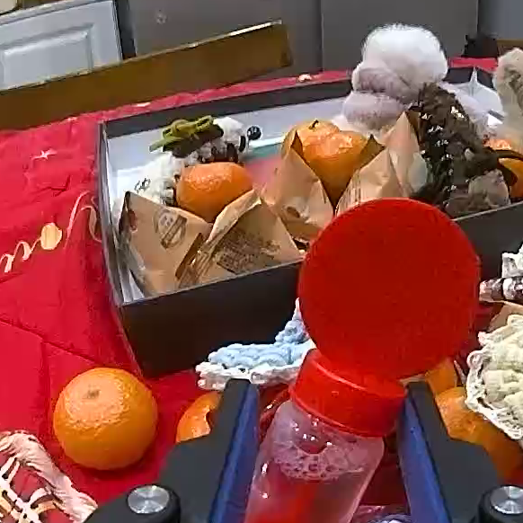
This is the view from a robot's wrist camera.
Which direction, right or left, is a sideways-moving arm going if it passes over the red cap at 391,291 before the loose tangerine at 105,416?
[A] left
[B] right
[A] left
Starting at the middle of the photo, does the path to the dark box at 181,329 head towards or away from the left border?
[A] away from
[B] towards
[B] towards
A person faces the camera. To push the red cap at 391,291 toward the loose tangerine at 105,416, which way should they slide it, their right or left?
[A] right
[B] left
[A] right
